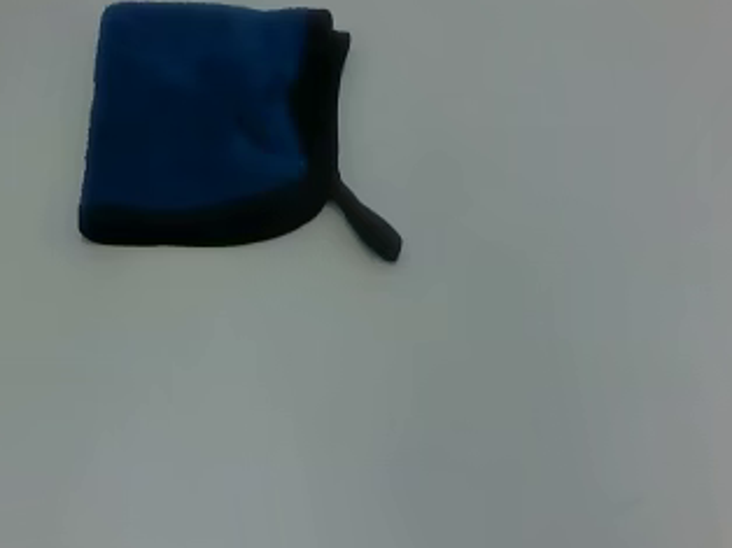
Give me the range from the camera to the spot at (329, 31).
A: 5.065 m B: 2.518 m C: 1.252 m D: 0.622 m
D
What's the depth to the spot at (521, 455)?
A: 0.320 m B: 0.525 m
B
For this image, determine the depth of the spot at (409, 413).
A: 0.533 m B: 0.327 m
A
